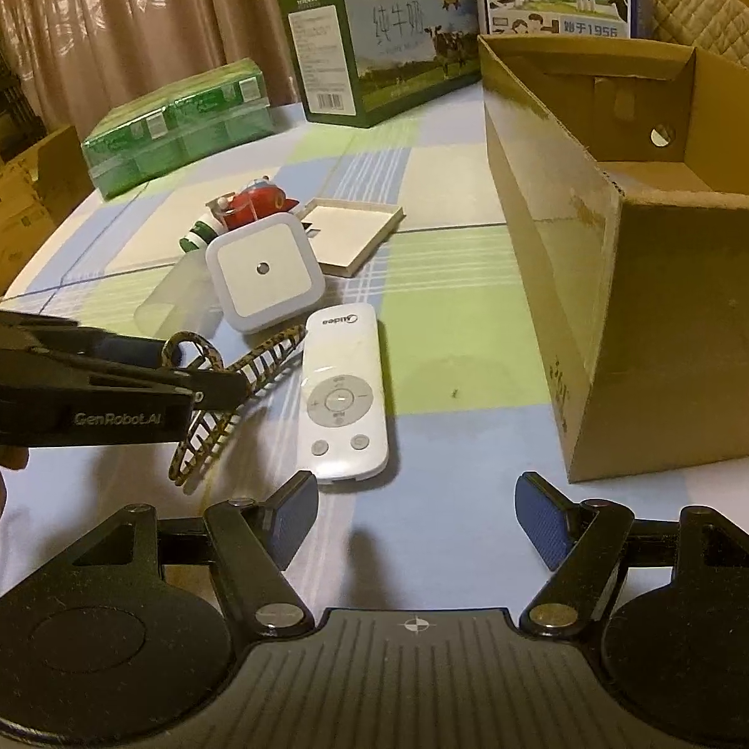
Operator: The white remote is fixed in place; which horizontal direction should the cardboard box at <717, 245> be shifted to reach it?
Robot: left
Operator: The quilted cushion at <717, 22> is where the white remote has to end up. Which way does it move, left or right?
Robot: right
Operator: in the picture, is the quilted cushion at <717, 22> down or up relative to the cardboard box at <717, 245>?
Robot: up
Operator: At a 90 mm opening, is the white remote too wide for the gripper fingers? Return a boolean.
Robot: false
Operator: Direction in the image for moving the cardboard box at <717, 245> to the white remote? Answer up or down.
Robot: down
